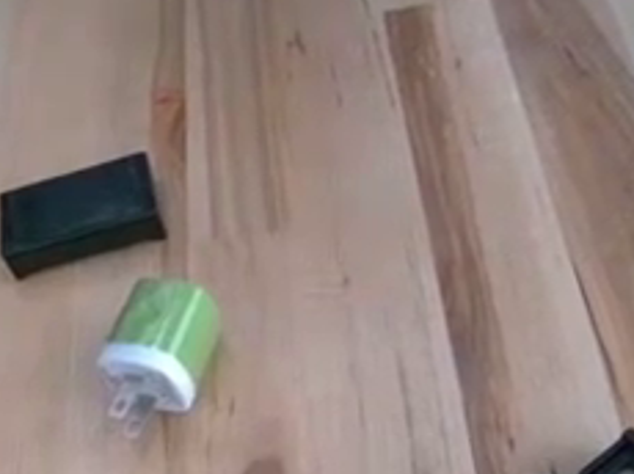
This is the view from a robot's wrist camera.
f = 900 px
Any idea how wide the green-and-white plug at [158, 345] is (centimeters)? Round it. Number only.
3

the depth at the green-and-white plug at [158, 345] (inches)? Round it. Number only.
11

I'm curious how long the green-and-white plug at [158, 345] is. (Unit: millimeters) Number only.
52

